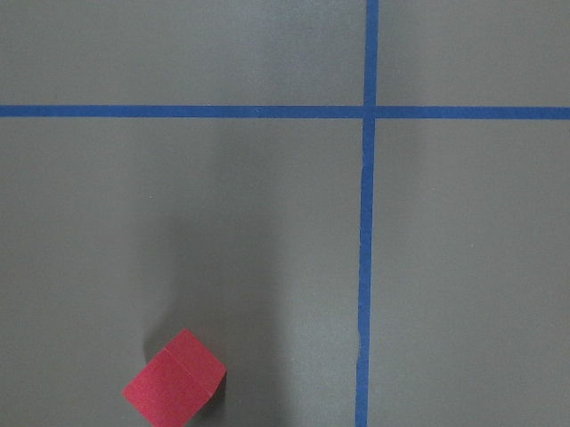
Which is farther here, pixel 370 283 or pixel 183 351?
pixel 370 283

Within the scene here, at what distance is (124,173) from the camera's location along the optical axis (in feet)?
1.16

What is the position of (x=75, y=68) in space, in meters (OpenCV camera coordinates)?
(-0.181, -0.124, 0.353)

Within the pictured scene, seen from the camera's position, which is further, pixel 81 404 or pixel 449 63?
pixel 81 404

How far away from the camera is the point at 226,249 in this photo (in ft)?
1.15

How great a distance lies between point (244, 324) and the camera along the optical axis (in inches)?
13.81

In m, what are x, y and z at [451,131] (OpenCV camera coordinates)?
(0.136, -0.066, 0.336)

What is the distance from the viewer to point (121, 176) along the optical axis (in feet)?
1.16

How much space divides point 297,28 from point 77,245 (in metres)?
0.27

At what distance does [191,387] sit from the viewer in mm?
301

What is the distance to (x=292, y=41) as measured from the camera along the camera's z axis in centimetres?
34.1

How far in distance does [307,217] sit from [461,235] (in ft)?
0.42

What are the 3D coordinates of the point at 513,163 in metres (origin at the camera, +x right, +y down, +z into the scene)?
(0.185, -0.040, 0.333)

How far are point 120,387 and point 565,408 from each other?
0.38 meters

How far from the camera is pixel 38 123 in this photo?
357 millimetres

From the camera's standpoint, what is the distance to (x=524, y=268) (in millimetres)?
336

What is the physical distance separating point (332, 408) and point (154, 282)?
0.612ft

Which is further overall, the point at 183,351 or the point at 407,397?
the point at 407,397

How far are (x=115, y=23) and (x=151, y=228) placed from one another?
0.583 ft

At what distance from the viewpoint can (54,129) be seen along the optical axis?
35.6 centimetres

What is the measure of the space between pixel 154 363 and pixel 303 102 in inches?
9.28
